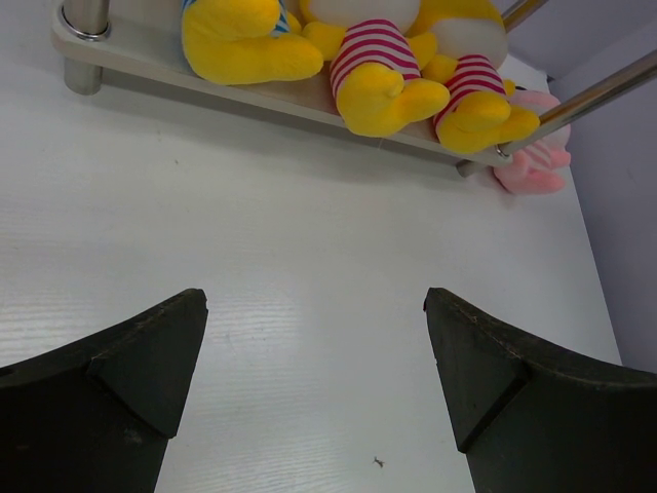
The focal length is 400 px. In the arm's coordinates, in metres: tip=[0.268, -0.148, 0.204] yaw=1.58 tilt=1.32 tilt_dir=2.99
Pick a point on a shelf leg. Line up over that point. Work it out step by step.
Shelf leg: at (85, 17)
Where the gripper would land: (186, 355)
Offset right in the picture ~ -0.109 m
Offset up in the picture ~ 0.191 m
Picture right, in the arm's axes = (cos(yaw), sin(yaw)) = (cos(1.58), sin(1.58)) = (-0.009, 1.000)
Picture up, in the arm's axes = (-sin(yaw), cos(yaw)) = (-1.000, -0.009)
Move = offset right * picture right + offset up * picture up = -0.109 * (-0.009, 1.000) + 0.191 * (-1.000, -0.009) = (-0.190, -0.111) m
New position = tip + move = (0.268, -0.148) + (-0.190, -0.111) = (0.078, -0.259) m
Length of the move = sqrt((-0.190)**2 + (-0.111)**2) = 0.220 m
Lined up before the move (within 0.02 m)? 0.220 >= 0.02, so no
